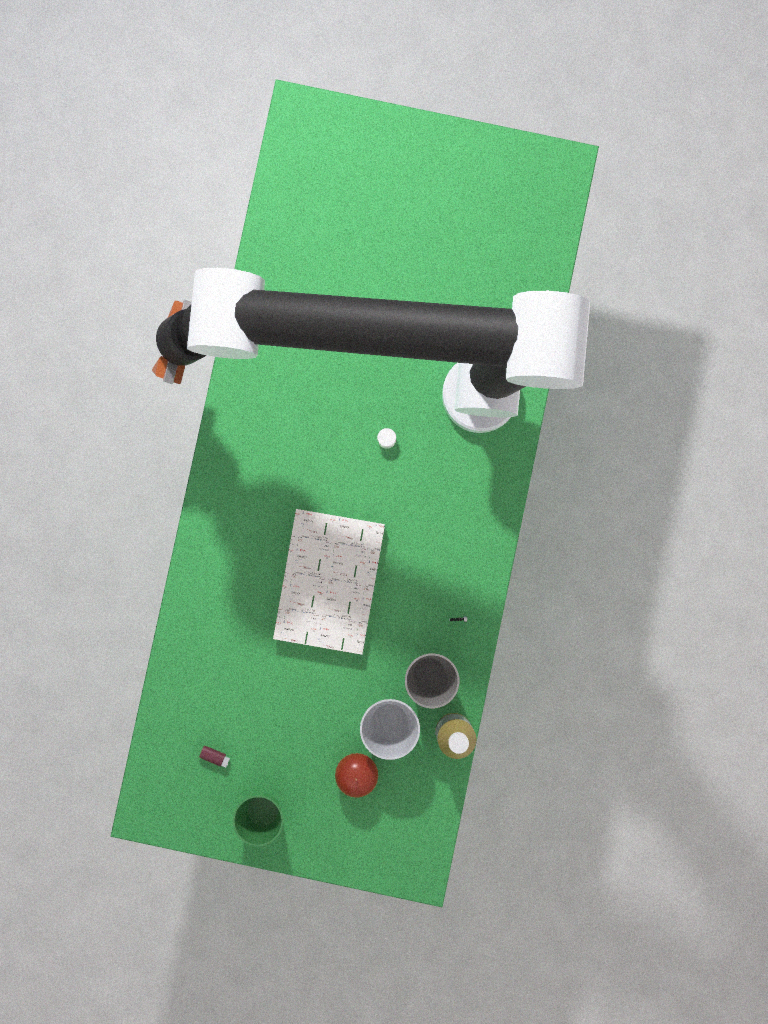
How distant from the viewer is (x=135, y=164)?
2.672 meters

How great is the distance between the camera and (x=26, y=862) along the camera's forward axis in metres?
2.604

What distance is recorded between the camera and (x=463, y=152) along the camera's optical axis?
79.04 inches

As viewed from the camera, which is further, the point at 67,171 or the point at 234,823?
the point at 67,171

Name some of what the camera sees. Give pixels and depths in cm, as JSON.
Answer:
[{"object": "cup", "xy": [258, 819], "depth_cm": 195.5}]

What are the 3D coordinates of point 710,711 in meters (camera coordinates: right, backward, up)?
(0.695, -2.618, -0.425)

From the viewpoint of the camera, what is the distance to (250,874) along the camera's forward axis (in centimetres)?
260.3

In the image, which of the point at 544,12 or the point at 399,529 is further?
the point at 544,12

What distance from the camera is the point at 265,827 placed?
76.62 inches

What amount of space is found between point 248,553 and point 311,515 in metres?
0.122

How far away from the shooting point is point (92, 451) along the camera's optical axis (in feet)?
8.673

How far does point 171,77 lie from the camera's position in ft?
8.795

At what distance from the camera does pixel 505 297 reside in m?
1.997

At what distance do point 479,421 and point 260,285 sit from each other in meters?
0.487

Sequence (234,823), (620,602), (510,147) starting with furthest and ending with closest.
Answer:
1. (620,602)
2. (510,147)
3. (234,823)

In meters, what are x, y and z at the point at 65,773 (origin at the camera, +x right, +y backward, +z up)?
(-0.676, -2.612, -0.555)

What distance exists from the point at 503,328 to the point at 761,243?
1.416 m

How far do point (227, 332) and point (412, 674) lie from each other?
2.169ft
